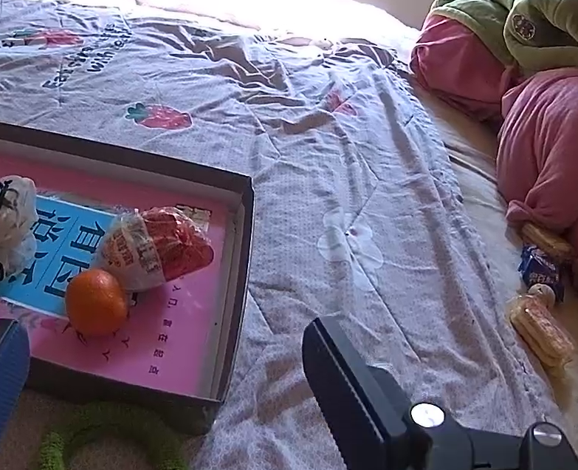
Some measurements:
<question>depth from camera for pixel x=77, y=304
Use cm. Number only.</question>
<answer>23</answer>
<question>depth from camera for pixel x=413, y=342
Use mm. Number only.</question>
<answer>346</answer>
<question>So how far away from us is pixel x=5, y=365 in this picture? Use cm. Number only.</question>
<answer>9</answer>
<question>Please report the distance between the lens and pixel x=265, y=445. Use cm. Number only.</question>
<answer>24</answer>
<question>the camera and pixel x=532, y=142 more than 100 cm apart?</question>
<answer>Nope.</answer>
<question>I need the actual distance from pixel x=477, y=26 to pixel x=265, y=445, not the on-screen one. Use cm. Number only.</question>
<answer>93</answer>
